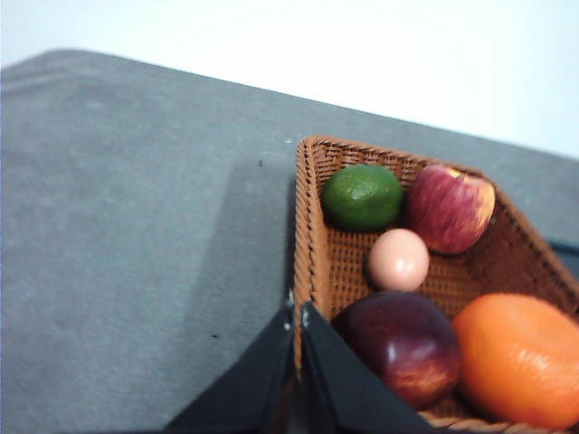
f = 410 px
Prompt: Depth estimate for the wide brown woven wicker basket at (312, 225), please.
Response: 26.2 cm.

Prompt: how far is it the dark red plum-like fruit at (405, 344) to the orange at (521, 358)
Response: 6.4 cm.

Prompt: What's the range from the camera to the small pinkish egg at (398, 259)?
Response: 28.8 cm.

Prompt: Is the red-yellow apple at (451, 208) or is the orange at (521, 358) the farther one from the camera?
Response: The red-yellow apple.

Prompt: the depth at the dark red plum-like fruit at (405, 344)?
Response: 19.4 cm.

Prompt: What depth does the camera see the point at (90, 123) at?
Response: 45.6 cm.

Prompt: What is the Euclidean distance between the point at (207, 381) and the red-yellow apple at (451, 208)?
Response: 22.4 cm.

